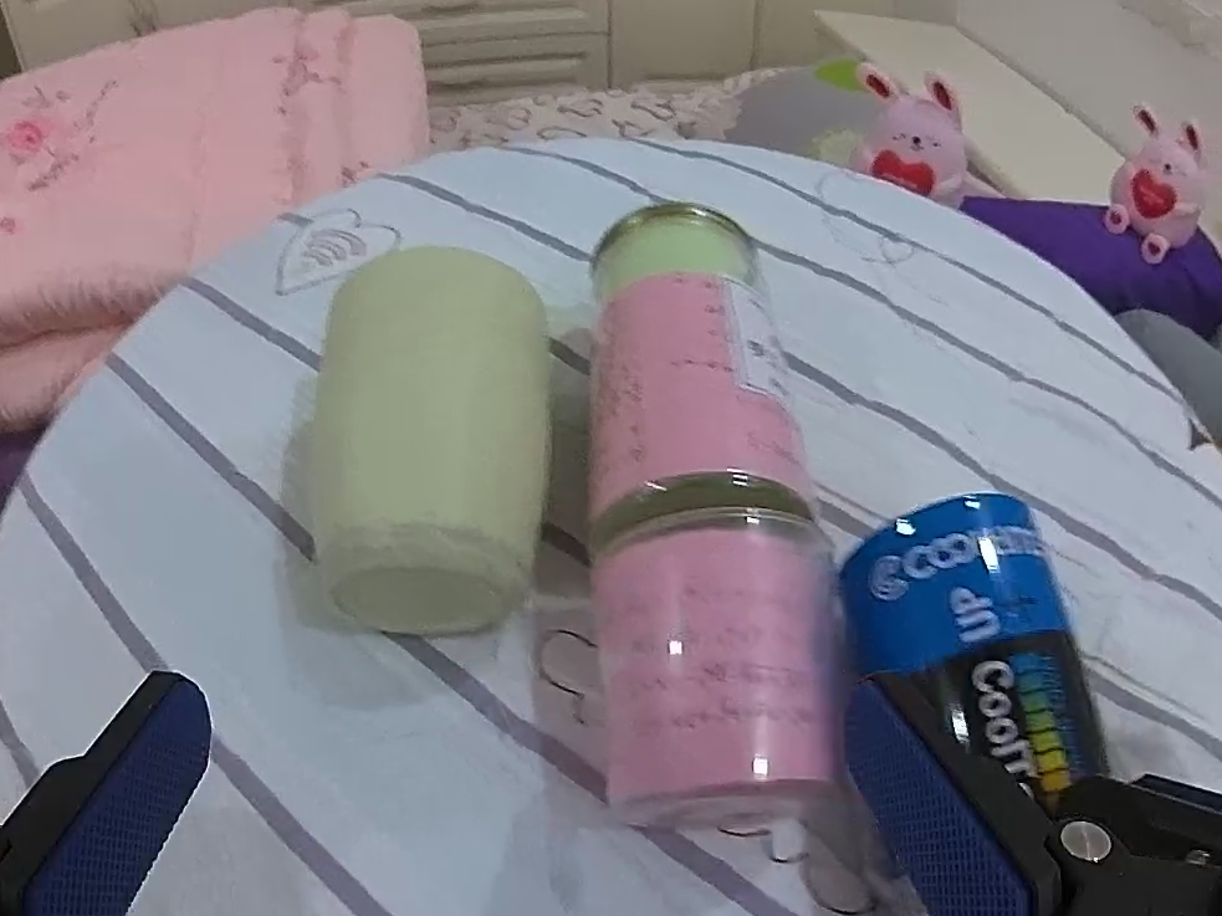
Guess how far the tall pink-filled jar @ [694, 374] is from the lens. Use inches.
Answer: 8.5 in
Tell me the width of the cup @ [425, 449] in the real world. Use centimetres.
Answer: 7.3 cm
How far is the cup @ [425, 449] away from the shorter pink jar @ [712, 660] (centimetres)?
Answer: 9.4 cm
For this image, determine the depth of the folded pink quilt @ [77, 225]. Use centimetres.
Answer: 73.1 cm
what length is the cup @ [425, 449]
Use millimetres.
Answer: 122 mm
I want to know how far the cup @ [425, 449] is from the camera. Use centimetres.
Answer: 20.7 cm
